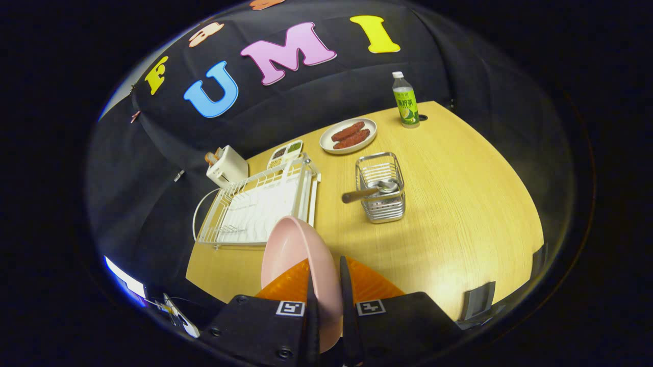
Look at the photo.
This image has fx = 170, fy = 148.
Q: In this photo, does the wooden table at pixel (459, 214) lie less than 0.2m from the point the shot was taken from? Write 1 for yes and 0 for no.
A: 0
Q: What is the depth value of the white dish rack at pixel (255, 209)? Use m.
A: 0.495
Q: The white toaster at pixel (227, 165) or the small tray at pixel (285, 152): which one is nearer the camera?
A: white toaster
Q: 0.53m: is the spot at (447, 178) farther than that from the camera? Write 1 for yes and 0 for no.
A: 0
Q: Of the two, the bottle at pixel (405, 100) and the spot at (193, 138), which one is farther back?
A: spot at (193, 138)
